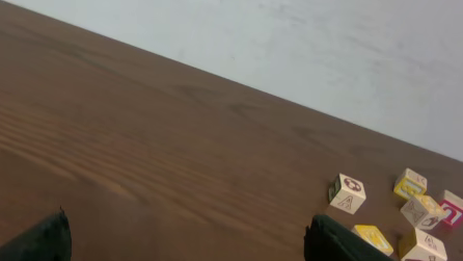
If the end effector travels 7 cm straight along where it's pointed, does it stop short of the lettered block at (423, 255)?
Yes
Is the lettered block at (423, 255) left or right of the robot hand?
Right
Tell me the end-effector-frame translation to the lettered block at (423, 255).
24.0 cm right, 21.0 cm down, 17.3 cm forward
